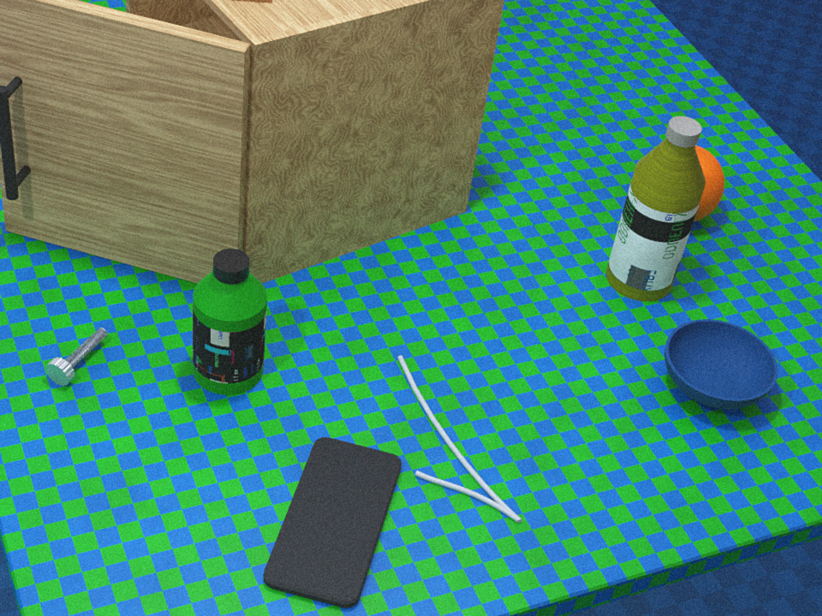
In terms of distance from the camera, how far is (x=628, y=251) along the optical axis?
1.329 metres

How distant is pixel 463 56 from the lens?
1276 mm

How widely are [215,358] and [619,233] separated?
418mm

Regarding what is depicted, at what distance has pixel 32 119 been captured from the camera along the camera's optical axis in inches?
48.16

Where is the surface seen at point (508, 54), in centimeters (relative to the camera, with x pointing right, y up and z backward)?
(11.6, 30.4, -165.6)

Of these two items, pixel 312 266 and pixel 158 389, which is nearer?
pixel 158 389

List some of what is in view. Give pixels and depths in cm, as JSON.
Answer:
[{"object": "phone", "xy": [333, 523], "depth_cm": 110.9}]

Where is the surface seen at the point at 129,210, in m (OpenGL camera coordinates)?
(-0.257, 0.090, -1.263)

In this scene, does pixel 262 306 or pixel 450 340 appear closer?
pixel 262 306

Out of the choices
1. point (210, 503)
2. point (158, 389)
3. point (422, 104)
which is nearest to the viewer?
point (210, 503)

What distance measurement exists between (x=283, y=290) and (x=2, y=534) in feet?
1.190

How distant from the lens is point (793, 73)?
315.2 centimetres

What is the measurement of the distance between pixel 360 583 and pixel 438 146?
46.1 centimetres

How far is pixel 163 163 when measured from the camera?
1.216 m

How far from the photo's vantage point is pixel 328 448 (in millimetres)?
1165

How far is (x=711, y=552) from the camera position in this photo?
114.1 centimetres

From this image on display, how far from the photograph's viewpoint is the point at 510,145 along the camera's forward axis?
4.993 feet

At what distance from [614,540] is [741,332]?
10.64 inches
